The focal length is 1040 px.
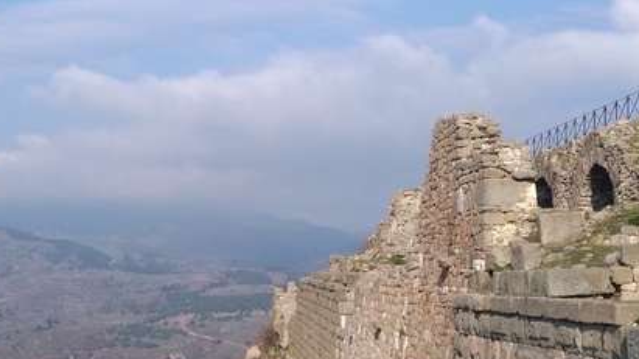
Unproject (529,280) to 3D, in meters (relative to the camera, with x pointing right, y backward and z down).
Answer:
(2.15, -11.07, 1.06)

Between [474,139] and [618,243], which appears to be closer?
[618,243]

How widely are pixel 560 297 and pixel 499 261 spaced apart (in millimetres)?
2110

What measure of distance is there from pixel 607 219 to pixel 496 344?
1.87m

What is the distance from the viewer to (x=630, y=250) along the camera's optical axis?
10007 mm

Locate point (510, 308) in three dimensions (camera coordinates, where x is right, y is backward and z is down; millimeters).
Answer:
(2052, -11532, 1409)

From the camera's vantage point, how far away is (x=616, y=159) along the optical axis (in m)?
20.0

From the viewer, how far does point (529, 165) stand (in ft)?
43.3

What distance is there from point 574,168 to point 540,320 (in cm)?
1133

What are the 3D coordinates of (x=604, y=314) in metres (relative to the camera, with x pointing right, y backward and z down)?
(2.46, -9.38, 1.19)

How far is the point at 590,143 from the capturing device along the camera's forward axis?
21.1 metres

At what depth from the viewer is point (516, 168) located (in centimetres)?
1320

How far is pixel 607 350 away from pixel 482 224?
3770 mm

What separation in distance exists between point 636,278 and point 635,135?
10.4m

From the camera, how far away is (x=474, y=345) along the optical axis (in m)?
12.8

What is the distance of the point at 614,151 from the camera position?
791 inches

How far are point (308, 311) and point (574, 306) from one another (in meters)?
19.8

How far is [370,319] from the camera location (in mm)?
19279

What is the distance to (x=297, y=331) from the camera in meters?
32.1
